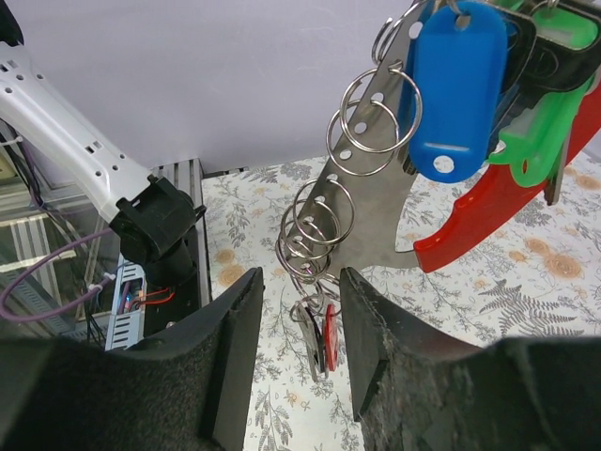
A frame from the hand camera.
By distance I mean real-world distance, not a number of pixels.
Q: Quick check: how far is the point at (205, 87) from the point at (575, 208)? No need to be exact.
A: 65 centimetres
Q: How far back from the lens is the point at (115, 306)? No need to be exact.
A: 49 centimetres
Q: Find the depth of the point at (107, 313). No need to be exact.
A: 49 centimetres
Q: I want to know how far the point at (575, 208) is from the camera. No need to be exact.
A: 57 centimetres
